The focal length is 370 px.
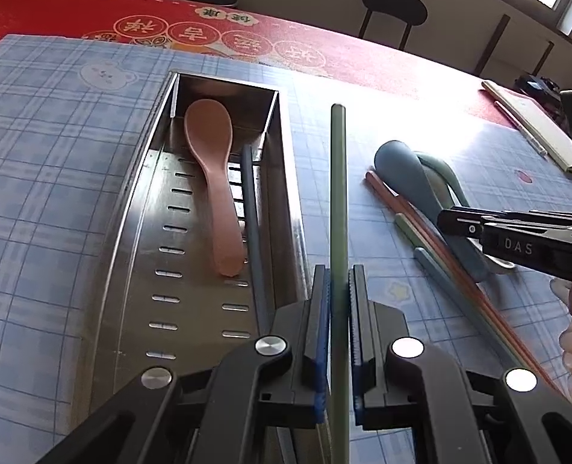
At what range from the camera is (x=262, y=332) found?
19.0 cm

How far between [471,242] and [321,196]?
0.388 ft

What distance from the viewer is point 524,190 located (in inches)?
14.65

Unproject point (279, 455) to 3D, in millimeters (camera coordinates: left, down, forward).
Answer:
(7, 104, 149)

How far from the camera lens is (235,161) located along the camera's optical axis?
0.896ft

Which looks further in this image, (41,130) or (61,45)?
(61,45)

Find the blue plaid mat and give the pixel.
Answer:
(9, 171)

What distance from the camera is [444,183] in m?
0.291

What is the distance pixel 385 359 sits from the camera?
82 millimetres

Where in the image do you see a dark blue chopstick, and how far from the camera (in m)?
(253, 213), 0.240 m

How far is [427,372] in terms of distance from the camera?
0.072m

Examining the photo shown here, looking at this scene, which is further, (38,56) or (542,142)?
(542,142)

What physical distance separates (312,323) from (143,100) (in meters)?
0.276

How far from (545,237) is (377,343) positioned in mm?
132

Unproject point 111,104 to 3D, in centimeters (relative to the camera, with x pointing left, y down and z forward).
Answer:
(15.4, -10.3, 28.1)

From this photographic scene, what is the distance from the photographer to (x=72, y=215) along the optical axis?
0.203 meters

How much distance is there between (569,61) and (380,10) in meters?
1.142

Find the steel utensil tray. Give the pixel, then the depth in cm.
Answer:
(141, 237), 20.8 cm

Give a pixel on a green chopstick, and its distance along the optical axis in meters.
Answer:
[338,201], 0.142 meters

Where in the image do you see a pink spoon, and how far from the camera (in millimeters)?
(214, 171), 236 millimeters

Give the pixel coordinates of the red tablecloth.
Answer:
(57, 12)

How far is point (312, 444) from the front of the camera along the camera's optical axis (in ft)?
0.429

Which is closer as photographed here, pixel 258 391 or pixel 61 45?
pixel 258 391
